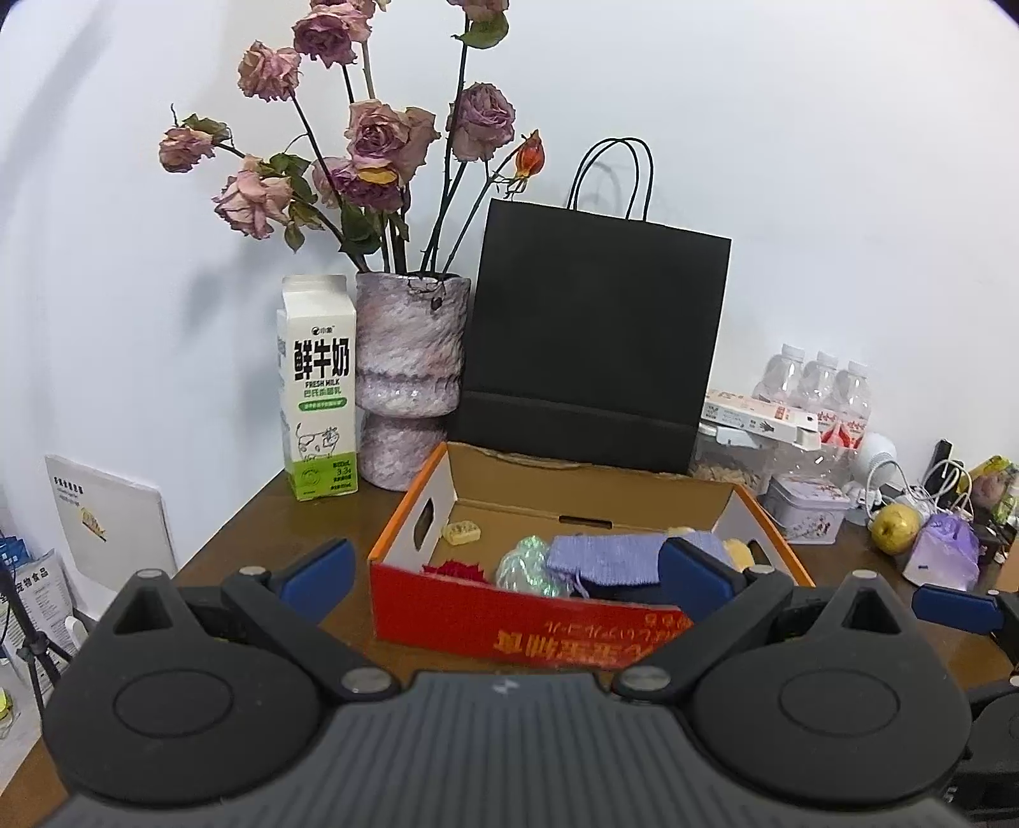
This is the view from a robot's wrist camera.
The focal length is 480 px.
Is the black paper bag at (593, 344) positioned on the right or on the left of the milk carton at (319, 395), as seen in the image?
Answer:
right
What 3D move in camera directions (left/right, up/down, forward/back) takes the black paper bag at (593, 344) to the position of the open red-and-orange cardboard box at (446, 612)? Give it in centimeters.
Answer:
12.4 to the left, 20.0 down and 17.9 back
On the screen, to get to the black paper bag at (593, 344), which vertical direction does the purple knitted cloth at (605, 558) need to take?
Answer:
up
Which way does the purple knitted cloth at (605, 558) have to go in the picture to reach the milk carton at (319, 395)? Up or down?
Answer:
up
